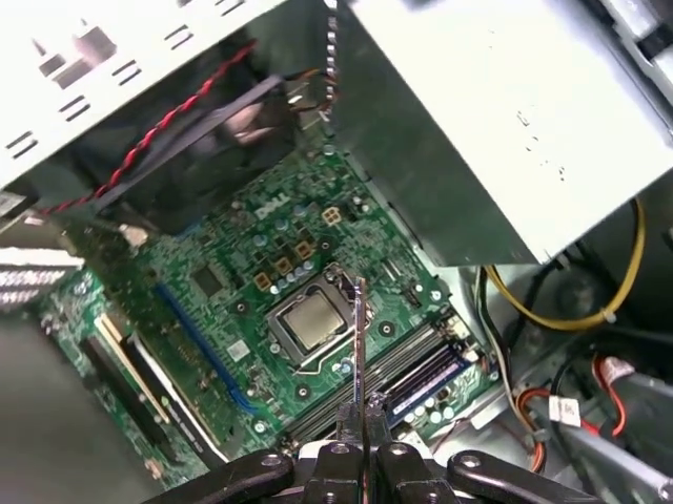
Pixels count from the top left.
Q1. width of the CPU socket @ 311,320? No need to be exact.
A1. 2in.

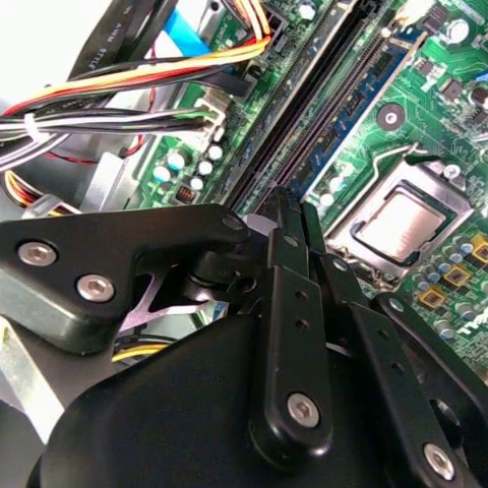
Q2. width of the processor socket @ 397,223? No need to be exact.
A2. 2in.

